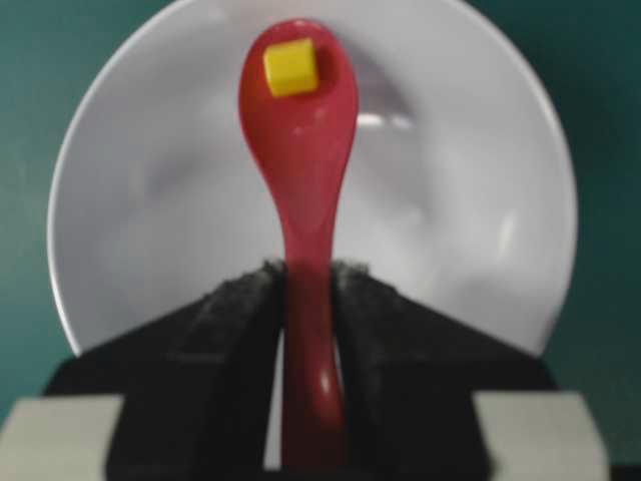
the spot at (496, 401) distance to camera: 78 millimeters
the spot at (230, 270) distance from viewpoint: 247 millimeters
estimated depth of the spot at (273, 180): 176 millimeters
distance camera to the spot at (633, 373): 235 millimeters
the spot at (536, 450) camera range: 70 millimeters
closest to lens, the spot at (450, 348) or the spot at (175, 147): the spot at (450, 348)
